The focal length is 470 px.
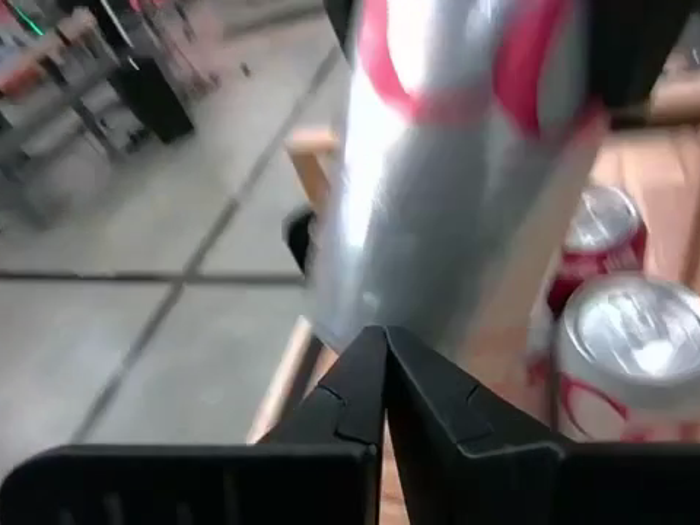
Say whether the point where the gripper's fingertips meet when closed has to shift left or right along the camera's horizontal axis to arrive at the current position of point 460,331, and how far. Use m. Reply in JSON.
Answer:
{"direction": "right", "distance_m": 0.019}

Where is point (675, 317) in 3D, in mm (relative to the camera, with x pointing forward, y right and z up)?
(196, 135, -23)

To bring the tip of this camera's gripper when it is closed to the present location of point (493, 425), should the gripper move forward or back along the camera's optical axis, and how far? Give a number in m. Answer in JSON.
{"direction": "back", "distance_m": 0.048}

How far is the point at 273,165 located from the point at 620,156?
7.335ft

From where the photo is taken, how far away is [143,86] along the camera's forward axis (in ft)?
10.007

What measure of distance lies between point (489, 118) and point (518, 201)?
0.020 meters

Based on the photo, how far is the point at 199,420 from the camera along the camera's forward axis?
1462 mm

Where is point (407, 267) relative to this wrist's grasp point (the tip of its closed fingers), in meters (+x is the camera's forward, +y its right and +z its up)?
(0.004, 0.005, 0.019)

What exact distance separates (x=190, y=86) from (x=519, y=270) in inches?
161.00

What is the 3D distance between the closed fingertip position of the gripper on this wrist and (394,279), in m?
0.017

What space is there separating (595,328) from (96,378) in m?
1.930

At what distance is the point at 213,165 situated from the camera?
2808mm

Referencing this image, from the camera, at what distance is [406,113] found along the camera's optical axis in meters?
0.106

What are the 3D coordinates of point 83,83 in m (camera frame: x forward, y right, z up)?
(3.098, -1.772, 1.189)

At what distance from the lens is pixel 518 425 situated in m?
0.062

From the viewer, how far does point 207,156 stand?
114.91 inches

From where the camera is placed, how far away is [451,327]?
119 millimetres

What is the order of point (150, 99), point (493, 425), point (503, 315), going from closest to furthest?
point (493, 425) < point (503, 315) < point (150, 99)

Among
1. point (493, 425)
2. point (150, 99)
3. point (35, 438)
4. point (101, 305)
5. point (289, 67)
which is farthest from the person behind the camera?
point (289, 67)

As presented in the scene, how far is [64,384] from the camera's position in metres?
1.791

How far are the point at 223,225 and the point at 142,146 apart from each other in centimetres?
161.6

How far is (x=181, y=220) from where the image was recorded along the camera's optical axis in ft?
8.021

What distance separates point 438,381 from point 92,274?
262.1cm

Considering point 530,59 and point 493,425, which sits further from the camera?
point 530,59

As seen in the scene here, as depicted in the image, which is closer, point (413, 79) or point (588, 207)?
point (413, 79)

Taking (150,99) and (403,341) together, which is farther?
(150,99)

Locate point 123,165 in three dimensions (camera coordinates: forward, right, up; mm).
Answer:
(3280, -1593, 680)
